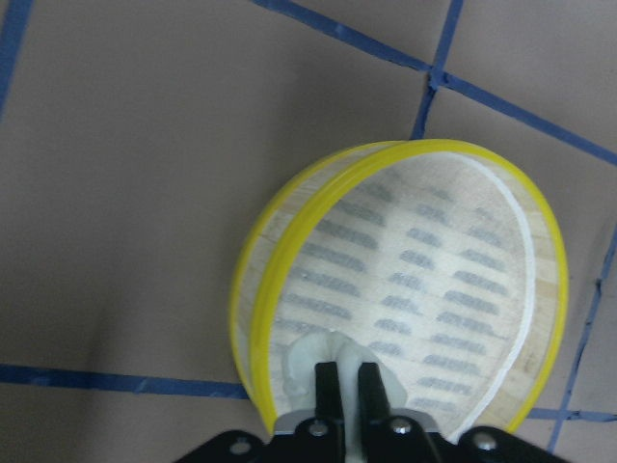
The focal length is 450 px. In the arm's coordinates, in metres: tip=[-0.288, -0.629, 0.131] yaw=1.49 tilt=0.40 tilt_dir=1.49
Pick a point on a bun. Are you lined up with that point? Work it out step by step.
Bun: at (311, 356)
Spot straight below the gripper: (248, 302)
Gap right in the image ~ -0.008 m, after correcting for the viewing angle (in raw pixels, the point is right of the landing spot)
Gap up in the image ~ 0.010 m, after correcting for the viewing angle (in raw pixels, the point is below the landing spot)
Image right, in the arm's axes = (cos(yaw), sin(yaw)) = (cos(1.49), sin(1.49)) = (0.081, 0.997)
Image up, in the arm's axes = (-sin(yaw), cos(yaw)) = (-0.997, 0.081)
Move = gap right * image right + gap up * image up = -0.008 * (0.081, 0.997) + 0.010 * (-0.997, 0.081) = (-0.011, -0.007) m
Target = tip + move = (-0.288, -0.629) + (-0.011, -0.007) = (-0.299, -0.636) m
Length of the move = sqrt((-0.011)**2 + (-0.007)**2) = 0.013 m
Lined up (within 0.02 m)? 0.013 < 0.02, so yes
